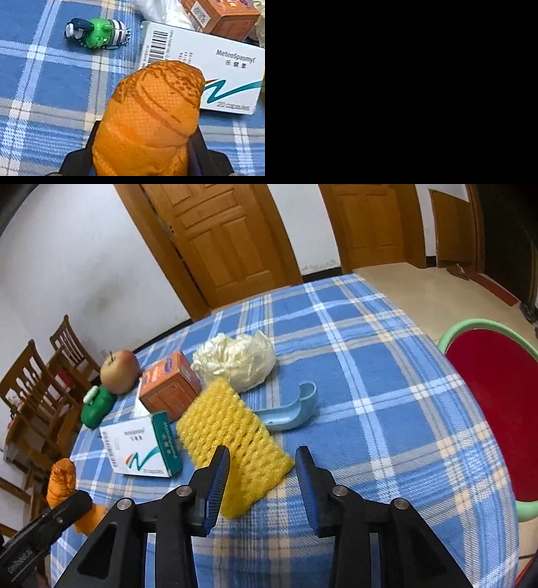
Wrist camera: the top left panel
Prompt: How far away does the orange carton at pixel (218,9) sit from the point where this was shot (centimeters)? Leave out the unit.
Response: 19.3

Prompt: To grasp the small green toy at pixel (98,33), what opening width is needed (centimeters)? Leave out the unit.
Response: 2.2

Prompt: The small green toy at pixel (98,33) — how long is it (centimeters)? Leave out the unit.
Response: 4.7

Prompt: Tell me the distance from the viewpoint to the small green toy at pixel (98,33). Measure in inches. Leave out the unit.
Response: 7.2

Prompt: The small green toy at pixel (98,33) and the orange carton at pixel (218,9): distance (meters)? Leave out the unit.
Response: 0.089

